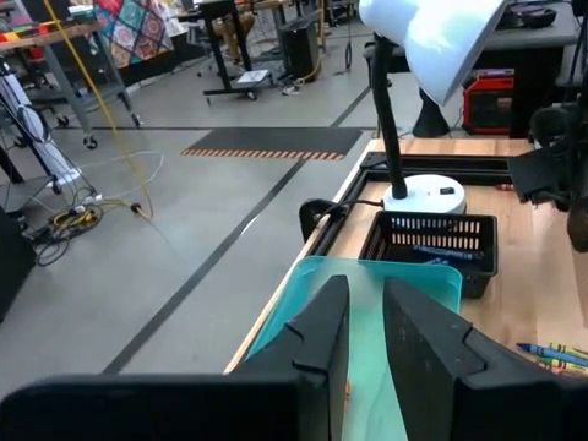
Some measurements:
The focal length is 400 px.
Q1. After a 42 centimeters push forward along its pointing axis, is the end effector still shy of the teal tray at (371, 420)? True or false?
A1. False

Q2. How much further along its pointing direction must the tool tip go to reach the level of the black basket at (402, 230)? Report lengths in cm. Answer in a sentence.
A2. Looking down the gripper's axis, the fingertips are behind the black basket by 41.7 centimeters.

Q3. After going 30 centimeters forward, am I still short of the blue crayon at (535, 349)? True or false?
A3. False

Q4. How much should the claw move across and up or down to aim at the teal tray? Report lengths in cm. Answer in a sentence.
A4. Before approaching the teal tray, the arm must first move 2.7 centimeters right and 24.0 centimeters down.

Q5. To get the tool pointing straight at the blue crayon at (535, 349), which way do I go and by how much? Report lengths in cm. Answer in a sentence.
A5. Aiming the tool tip at the blue crayon at (535, 349) without moving forward requires 19.3 centimeters right and 19.5 centimeters down.

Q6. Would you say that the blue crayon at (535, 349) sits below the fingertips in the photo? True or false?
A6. True.

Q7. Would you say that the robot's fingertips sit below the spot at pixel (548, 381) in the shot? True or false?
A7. False.

